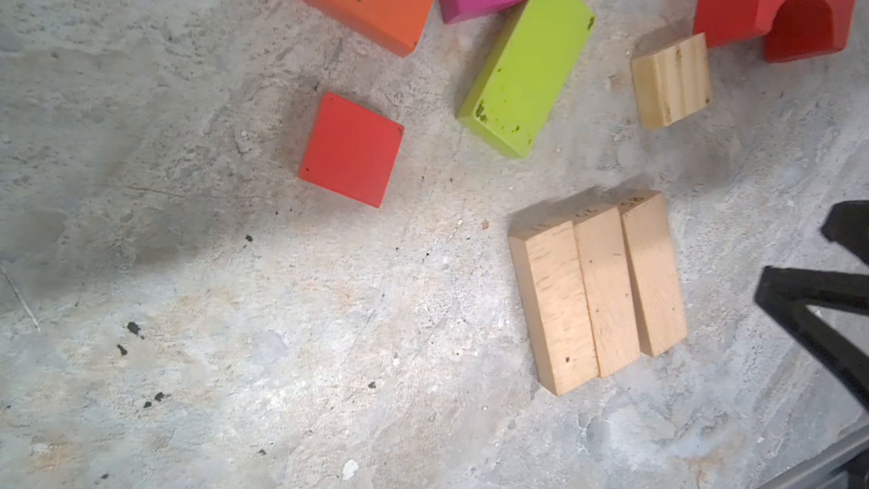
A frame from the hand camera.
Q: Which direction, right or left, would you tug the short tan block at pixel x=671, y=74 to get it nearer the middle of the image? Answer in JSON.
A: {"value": "left"}
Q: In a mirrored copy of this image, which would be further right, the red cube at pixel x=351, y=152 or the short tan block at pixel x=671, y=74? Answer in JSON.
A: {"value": "the red cube"}
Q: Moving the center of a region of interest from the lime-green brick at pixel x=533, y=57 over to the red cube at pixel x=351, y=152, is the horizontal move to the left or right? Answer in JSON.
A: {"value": "left"}
